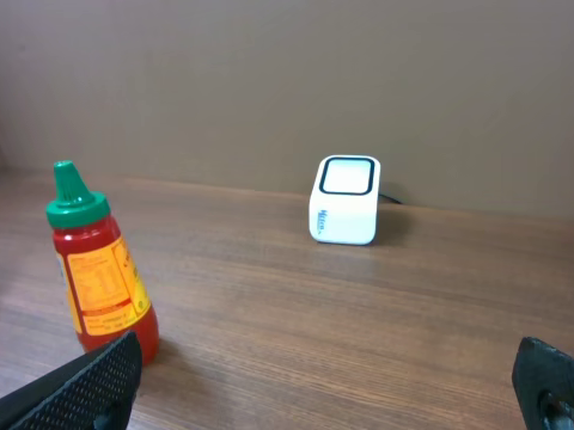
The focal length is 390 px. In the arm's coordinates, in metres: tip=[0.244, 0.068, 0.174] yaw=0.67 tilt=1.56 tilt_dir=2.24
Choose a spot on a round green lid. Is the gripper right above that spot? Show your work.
Round green lid: pixel (77, 208)
Spot straight below the gripper: below the image
Error right in the image ≈ -0.181 m
Error up in the image ≈ 0.179 m
Image right, in the arm's axes = (cos(yaw), sin(yaw)) = (cos(0.67), sin(0.67)) = (0.784, 0.621)
Image up, in the arm's axes = (-sin(yaw), cos(yaw)) = (-0.621, 0.784)
Move = error right × image right + error up × image up = -0.181 × (0.784, 0.621) + 0.179 × (-0.621, 0.784) = (-0.253, 0.028) m
Target = tip + move = (0.244, 0.068) + (-0.253, 0.028) = (-0.009, 0.096) m
Length of the move = √((-0.253)² + 0.028²) = 0.255 m
Lined up (within 0.02 m)? 0.255 ≥ 0.02, so no
